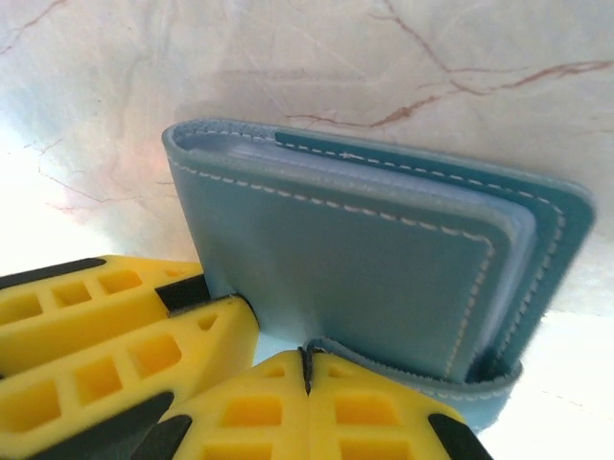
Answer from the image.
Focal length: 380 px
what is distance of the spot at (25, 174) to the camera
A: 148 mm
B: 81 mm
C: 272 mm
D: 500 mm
A
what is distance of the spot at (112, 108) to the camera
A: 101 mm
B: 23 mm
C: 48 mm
A
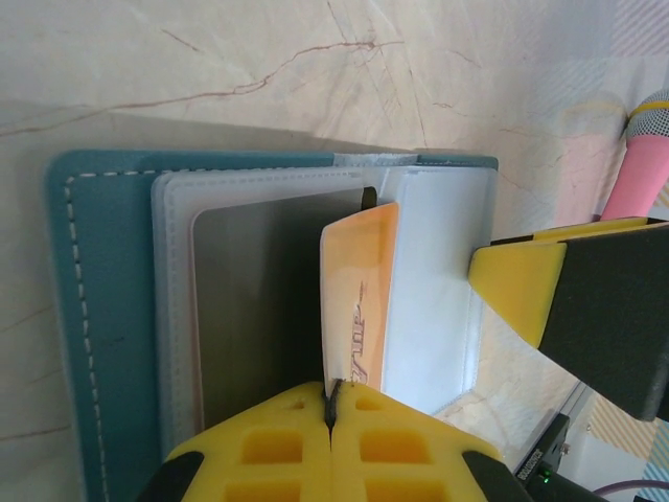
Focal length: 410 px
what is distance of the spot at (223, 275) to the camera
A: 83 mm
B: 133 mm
A
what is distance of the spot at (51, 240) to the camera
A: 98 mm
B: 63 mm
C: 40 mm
B
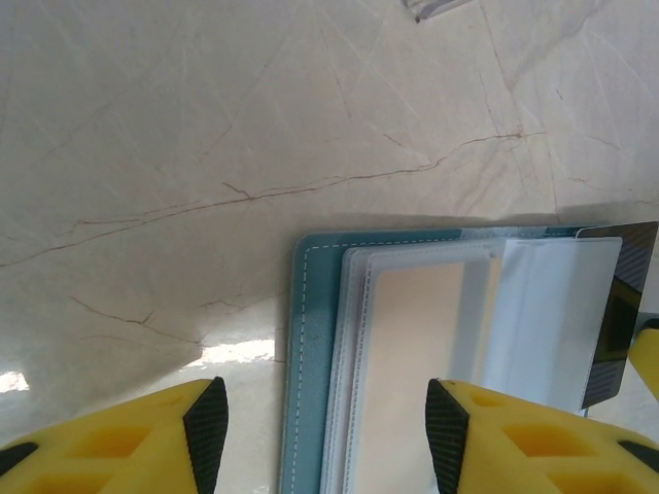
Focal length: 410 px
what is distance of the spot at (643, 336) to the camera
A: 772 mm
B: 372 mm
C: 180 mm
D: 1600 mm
C
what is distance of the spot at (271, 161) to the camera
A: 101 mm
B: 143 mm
A
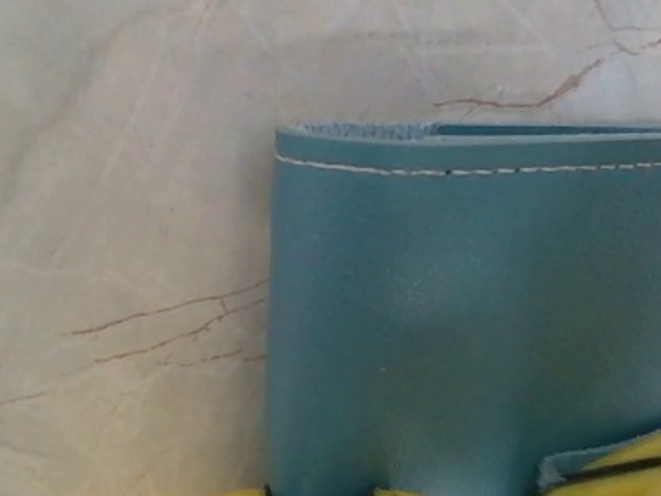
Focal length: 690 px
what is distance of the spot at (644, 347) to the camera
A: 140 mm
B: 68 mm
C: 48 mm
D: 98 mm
D
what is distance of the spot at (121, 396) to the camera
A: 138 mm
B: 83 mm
B
